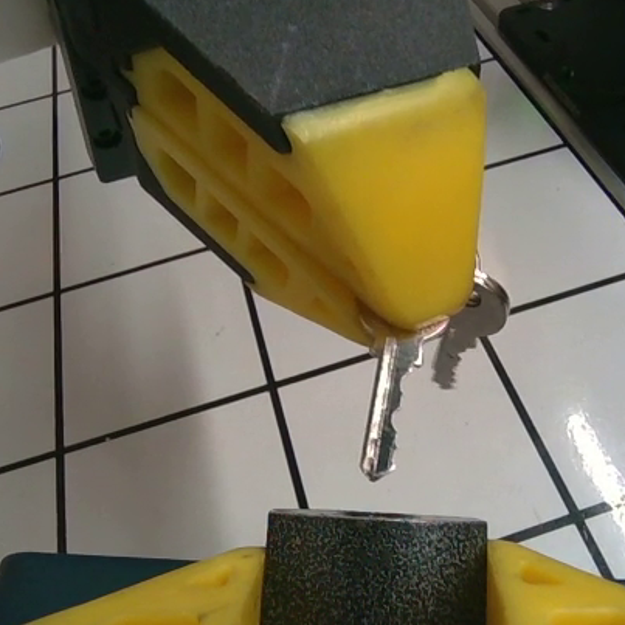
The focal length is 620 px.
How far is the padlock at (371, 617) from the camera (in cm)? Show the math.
True span ~ 3.1 cm
Edges: (261, 617), (486, 617)
Span in the image = 486 - 261 = 225 px
Depth = focal length * true span / span in the image = 620 * 3.1 / 225 = 8.5 cm
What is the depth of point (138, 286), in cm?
32.8
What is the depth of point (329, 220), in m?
0.092
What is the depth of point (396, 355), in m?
0.099
